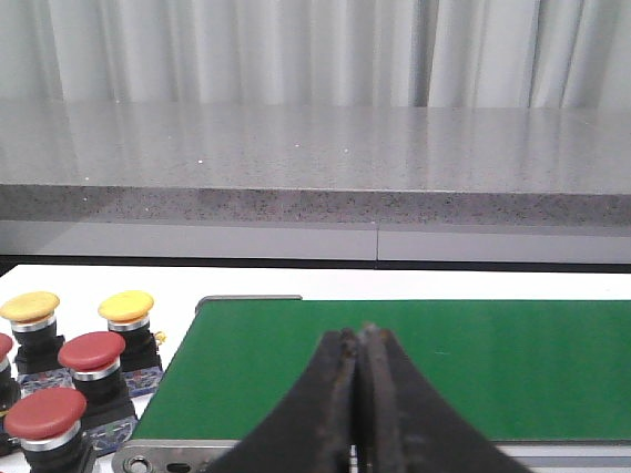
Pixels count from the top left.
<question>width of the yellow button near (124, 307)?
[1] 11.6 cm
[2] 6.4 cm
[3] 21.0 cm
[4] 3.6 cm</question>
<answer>4</answer>
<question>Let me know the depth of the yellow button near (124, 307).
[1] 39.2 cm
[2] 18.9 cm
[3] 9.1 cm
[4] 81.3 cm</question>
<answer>1</answer>
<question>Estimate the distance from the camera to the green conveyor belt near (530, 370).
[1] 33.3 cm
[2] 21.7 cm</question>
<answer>1</answer>
